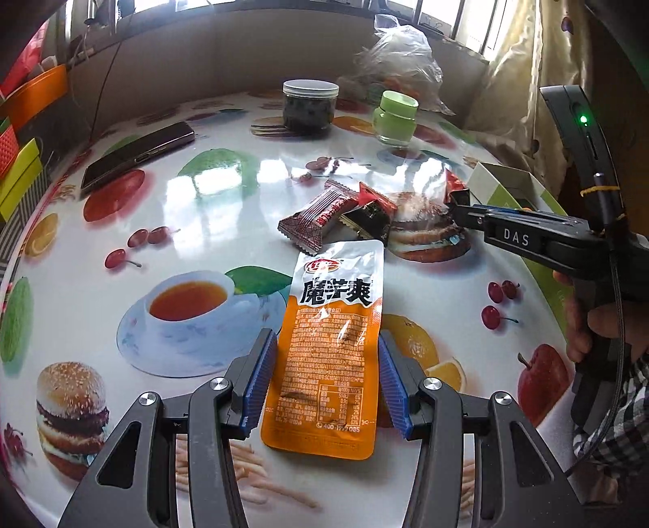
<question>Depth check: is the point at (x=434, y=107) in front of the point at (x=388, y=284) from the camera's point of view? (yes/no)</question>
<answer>No.</answer>
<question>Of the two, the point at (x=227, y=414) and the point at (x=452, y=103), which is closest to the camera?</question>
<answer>The point at (x=227, y=414).</answer>
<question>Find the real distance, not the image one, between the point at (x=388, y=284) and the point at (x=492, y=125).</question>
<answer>774 mm.</answer>
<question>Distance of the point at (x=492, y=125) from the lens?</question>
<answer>541 mm.</answer>
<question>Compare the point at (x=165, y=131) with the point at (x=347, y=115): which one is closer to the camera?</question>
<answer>The point at (x=165, y=131).</answer>
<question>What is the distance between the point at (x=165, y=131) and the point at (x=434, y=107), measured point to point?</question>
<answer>473 mm.</answer>
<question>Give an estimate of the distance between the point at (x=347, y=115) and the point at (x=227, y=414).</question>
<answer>399 mm.</answer>
